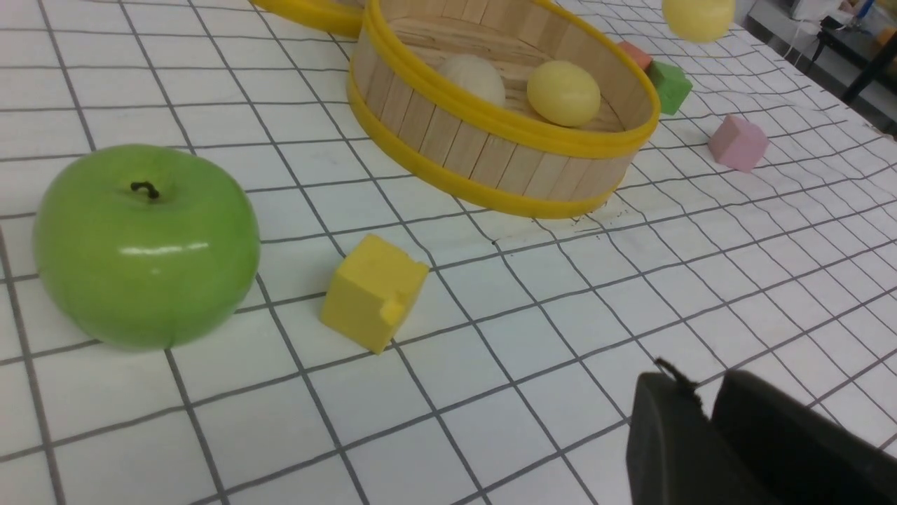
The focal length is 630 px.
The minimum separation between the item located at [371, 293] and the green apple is 36 millimeters.
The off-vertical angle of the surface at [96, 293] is 15 deg.
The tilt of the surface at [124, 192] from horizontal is 2 deg.
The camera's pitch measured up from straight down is 50 deg.
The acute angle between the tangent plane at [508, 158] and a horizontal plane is 87 deg.
